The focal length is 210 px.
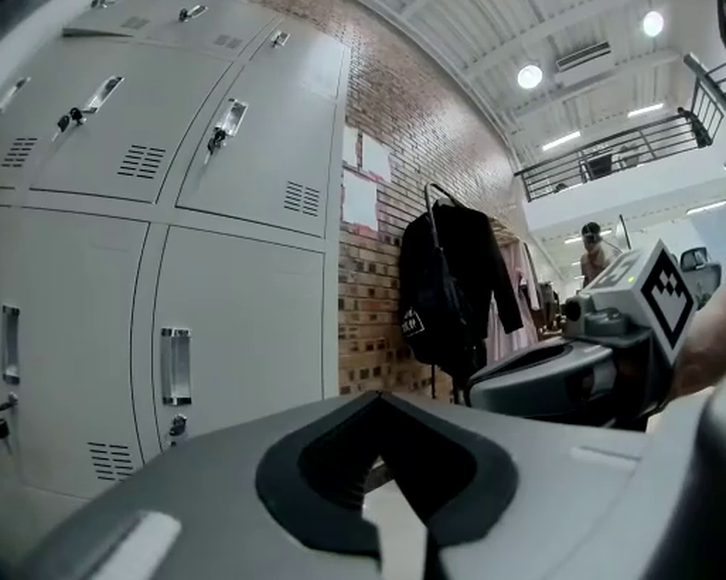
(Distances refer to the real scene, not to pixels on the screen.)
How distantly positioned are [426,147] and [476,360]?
67.47 inches

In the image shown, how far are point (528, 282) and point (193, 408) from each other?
5.571 ft

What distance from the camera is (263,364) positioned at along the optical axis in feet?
1.012

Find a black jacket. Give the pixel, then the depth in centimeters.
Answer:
(473,258), 93.0 centimeters

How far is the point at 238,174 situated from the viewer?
32.3cm

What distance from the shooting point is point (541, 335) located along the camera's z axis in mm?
1373

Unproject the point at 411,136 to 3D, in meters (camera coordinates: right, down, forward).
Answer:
(0.377, -1.235, 1.466)

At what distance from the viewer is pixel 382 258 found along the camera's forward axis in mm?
1067

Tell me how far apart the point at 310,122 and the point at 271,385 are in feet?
1.848

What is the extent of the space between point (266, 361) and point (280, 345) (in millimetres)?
33

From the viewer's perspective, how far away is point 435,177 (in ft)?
5.110

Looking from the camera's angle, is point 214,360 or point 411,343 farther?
point 411,343

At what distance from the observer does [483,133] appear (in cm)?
304.4

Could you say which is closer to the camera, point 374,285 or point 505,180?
point 374,285

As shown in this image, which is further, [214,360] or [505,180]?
[505,180]

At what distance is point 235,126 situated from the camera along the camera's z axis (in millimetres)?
323

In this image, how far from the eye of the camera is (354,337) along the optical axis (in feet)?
2.945

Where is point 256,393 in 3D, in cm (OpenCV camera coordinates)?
(-16.3, 16.0, 29.3)
